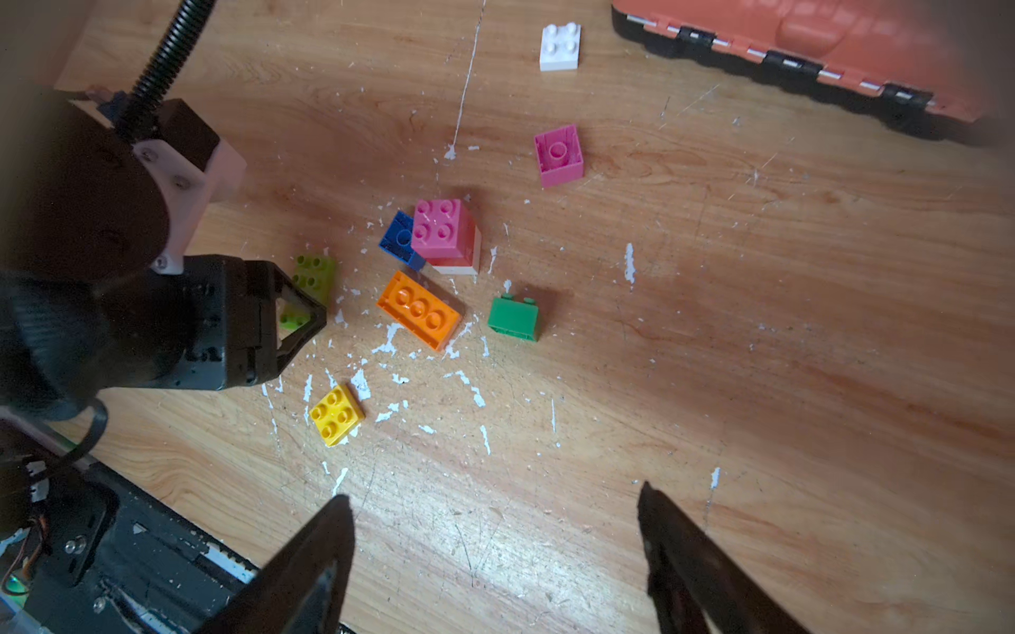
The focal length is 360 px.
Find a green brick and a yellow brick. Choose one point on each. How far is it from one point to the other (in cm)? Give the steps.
Green brick: pixel (514, 322), depth ≈ 23.6 cm
Yellow brick: pixel (335, 412), depth ≈ 27.4 cm
Offset in the image plane ≈ 15.1 cm
Depth offset = 27.4 − 23.6 = 3.8 cm
Total distance = √(offset in the image plane² + depth offset²) = √(15.1² + 3.8²) = 15.6 cm
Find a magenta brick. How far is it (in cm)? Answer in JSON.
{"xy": [559, 155], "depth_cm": 27.3}
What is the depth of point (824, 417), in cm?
21.8
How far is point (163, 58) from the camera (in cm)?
14.5
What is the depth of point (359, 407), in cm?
28.2
